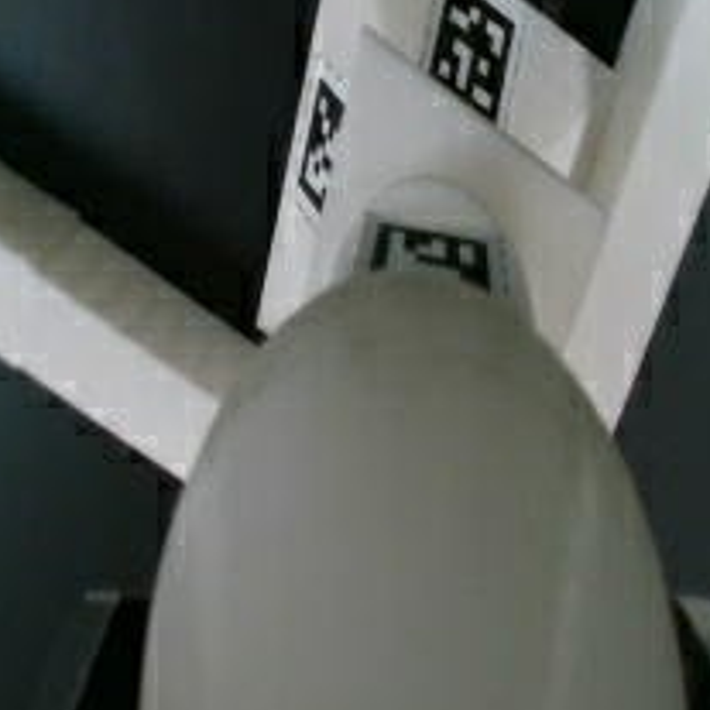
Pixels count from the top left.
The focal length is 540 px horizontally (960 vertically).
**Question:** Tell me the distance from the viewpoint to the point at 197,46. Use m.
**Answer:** 0.17

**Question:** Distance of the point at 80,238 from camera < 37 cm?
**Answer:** Yep.

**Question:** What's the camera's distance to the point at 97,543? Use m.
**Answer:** 0.22

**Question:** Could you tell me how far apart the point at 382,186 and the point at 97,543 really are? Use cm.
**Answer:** 16

